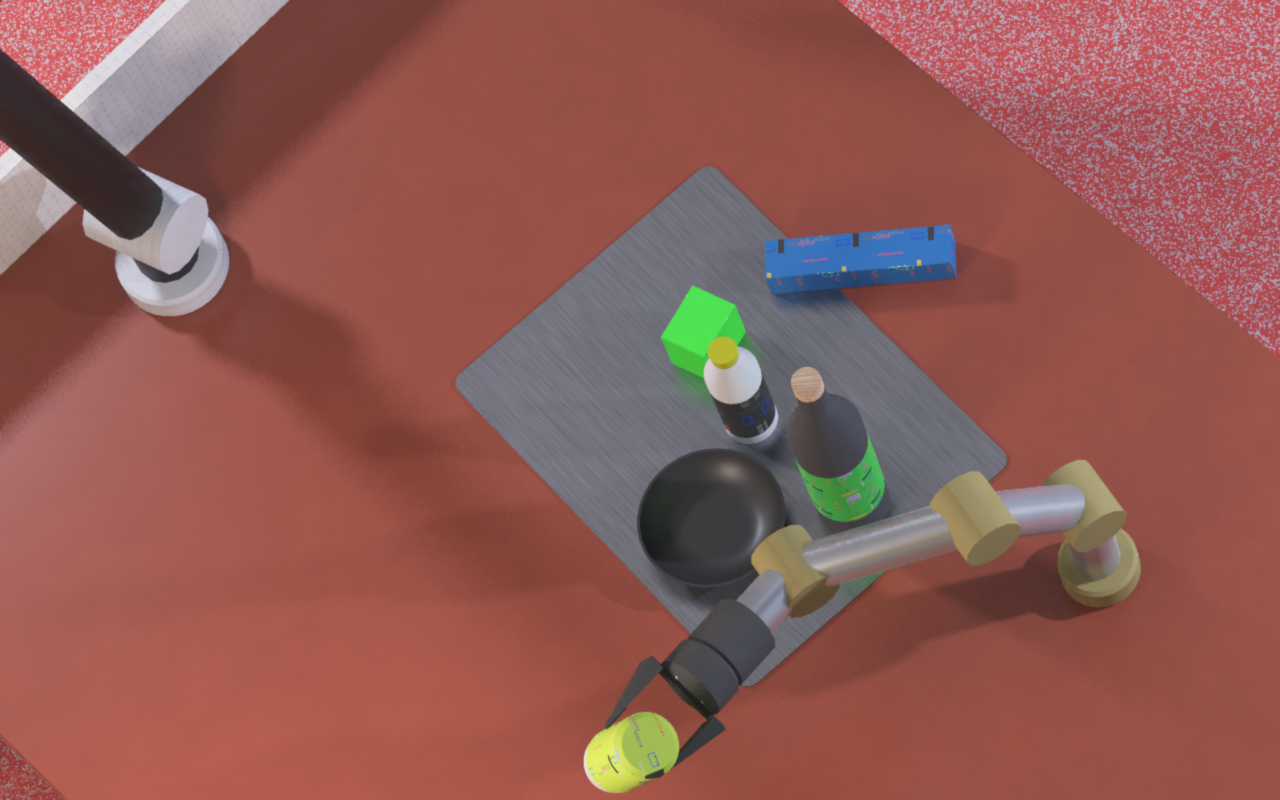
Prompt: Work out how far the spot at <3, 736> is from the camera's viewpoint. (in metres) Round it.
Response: 5.7

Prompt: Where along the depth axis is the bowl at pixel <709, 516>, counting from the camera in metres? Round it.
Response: 5.6

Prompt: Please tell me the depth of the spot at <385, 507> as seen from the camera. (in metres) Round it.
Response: 5.7

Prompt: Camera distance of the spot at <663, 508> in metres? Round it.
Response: 5.6

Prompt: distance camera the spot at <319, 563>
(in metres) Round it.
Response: 5.7

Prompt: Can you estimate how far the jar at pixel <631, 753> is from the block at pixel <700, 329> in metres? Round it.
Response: 0.6

